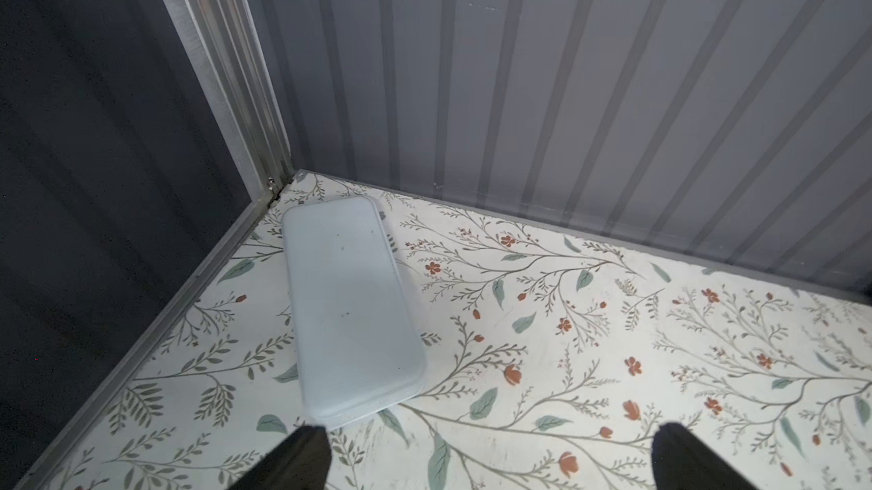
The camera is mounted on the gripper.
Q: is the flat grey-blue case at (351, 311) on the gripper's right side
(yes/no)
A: No
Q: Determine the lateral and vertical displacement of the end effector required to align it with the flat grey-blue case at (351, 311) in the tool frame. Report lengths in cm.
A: Left by 10.6 centimeters / down by 8.0 centimeters
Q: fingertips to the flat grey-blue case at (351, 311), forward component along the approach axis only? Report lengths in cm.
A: Approximately 16.1 centimeters
